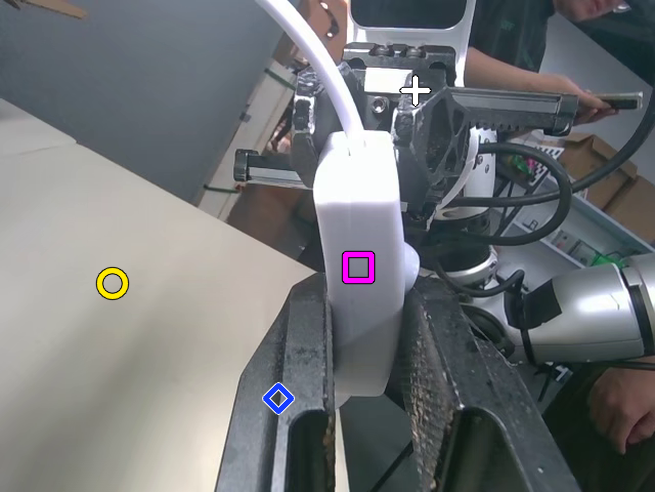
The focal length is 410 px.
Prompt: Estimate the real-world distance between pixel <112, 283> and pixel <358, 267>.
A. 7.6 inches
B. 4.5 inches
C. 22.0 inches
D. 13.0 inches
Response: D

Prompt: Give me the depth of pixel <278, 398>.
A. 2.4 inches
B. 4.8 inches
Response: A

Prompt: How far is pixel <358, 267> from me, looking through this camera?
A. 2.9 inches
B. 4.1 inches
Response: A

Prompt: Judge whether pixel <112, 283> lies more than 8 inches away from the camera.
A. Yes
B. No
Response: A

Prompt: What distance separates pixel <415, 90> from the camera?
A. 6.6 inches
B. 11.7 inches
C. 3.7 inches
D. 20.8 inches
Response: C

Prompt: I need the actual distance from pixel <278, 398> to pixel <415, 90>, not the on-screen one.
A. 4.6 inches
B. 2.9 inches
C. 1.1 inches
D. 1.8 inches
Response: B

